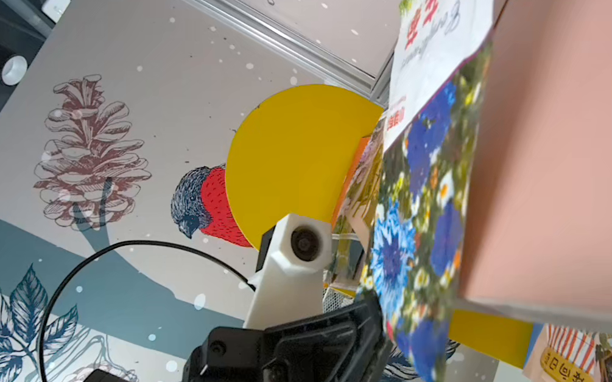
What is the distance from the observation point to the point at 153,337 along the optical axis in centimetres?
78.2

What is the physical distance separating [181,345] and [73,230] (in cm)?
24.6

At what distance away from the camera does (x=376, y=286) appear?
17.1 centimetres

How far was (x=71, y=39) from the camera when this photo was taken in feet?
2.683

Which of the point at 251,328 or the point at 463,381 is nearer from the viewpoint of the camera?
the point at 251,328

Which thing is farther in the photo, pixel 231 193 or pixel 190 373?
pixel 231 193

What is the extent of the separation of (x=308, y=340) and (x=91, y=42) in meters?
0.767

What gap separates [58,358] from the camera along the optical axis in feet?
2.541

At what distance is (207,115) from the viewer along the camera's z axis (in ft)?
2.680

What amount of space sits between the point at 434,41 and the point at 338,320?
0.397ft

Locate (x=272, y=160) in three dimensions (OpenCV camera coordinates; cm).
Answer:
(-2.9, -3.0, 45.7)

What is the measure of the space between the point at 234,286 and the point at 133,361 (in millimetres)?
183

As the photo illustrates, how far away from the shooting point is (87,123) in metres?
0.809

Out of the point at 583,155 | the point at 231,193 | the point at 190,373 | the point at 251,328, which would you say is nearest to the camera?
the point at 583,155

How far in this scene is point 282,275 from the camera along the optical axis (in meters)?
0.265

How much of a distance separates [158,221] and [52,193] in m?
0.158

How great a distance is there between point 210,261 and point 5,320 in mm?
292

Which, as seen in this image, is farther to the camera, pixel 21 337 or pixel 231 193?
pixel 21 337

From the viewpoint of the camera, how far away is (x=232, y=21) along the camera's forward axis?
2.658 ft

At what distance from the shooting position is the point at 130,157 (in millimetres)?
808

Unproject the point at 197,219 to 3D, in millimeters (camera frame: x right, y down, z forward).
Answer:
(-175, 46, 802)

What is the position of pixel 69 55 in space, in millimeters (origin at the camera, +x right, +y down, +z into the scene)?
(-373, -212, 816)

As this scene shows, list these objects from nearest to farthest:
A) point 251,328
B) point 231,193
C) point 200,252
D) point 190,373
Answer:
1. point 190,373
2. point 251,328
3. point 231,193
4. point 200,252
